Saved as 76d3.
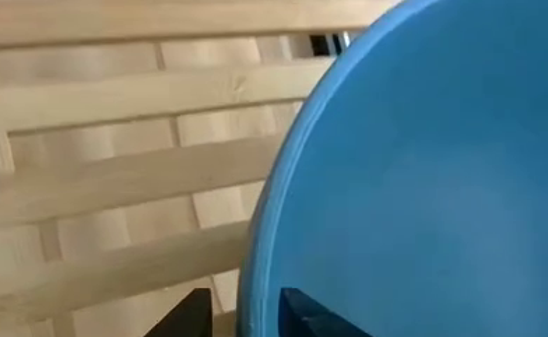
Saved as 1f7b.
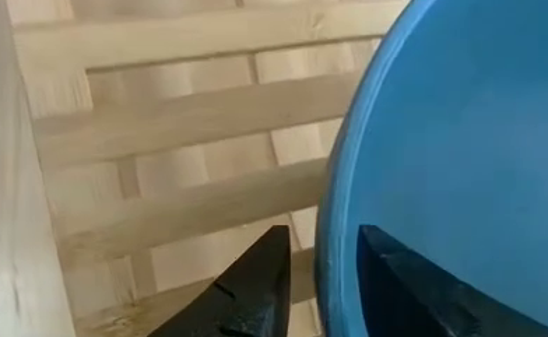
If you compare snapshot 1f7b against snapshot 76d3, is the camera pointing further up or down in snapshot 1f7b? Down
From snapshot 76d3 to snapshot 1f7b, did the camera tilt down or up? Down
